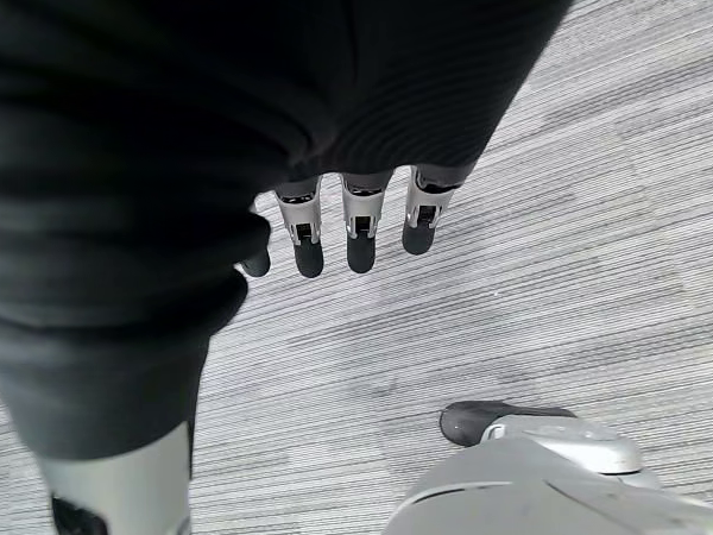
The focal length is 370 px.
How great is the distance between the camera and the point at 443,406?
1.980 ft

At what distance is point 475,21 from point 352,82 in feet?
0.069

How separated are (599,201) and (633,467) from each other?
41.6 centimetres

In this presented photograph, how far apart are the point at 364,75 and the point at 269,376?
2.297 feet

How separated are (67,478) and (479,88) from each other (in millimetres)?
104

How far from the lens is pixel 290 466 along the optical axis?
672 millimetres

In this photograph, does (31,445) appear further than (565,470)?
No

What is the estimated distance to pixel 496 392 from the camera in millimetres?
584

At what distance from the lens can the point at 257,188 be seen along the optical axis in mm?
68

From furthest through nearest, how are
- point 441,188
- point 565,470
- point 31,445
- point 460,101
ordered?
point 565,470 → point 441,188 → point 460,101 → point 31,445

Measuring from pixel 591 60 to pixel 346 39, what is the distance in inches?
27.61

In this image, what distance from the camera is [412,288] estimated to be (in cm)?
63.5

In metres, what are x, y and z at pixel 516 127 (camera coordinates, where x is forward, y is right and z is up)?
(0.617, 0.247, 0.216)

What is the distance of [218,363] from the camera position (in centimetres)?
74.1

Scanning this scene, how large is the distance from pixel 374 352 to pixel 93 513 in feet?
1.960

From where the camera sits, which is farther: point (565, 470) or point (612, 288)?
point (612, 288)

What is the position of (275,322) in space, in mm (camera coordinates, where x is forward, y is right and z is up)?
(707, -158, -107)

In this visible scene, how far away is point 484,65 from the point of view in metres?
0.073

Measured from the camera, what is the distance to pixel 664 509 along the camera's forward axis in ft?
0.469

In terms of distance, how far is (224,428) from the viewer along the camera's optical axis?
0.722 metres

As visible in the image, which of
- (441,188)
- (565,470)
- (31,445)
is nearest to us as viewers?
(31,445)

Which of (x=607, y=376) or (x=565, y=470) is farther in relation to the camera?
(x=607, y=376)

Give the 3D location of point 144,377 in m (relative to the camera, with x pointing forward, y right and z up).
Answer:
(0.058, -0.034, -0.018)
